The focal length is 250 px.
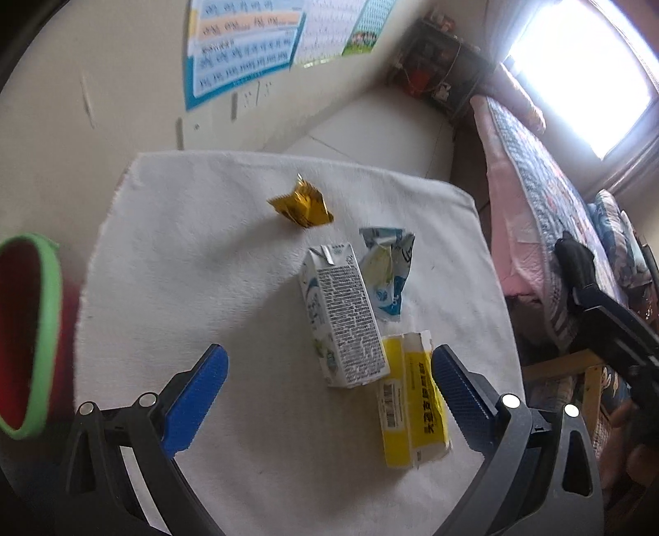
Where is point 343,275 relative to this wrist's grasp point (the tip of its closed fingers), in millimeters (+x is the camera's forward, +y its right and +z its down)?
(62, 11, -36)

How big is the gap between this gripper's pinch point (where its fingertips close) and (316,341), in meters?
0.080

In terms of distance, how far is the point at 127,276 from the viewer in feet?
0.599

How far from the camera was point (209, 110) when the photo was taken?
42.1 cm

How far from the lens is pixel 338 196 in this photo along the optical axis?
0.294 m

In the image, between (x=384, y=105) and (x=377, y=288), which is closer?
(x=377, y=288)

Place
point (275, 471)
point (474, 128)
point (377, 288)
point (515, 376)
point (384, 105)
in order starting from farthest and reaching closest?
1. point (384, 105)
2. point (474, 128)
3. point (515, 376)
4. point (377, 288)
5. point (275, 471)

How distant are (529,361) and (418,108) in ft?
6.219

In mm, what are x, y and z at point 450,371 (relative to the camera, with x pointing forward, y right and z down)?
(88, 48, 38)

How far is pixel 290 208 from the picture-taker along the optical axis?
0.758 feet

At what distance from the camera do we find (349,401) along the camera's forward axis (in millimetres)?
205

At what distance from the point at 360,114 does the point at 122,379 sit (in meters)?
1.531

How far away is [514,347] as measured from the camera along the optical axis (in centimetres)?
29.1

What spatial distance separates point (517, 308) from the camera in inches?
15.95

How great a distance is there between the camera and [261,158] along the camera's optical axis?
28.4cm

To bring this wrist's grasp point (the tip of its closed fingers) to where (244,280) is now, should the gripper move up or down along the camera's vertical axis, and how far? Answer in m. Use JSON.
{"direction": "up", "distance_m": 0.033}

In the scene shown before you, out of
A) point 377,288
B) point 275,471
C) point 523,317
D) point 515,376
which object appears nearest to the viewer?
point 275,471

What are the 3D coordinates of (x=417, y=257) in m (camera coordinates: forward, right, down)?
(0.295, 0.107, -0.024)

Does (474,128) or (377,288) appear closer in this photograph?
(377,288)

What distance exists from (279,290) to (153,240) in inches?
5.47

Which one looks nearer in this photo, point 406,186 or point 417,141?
point 406,186

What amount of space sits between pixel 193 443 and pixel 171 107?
20.09 inches

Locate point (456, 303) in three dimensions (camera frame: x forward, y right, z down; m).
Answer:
(0.286, 0.157, 0.032)

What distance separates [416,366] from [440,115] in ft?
7.375

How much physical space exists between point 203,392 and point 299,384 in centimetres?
12.8

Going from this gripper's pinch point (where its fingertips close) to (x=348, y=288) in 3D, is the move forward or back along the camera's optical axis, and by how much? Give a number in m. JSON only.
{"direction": "forward", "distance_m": 0.059}

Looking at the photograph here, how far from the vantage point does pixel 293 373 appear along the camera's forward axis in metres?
0.202
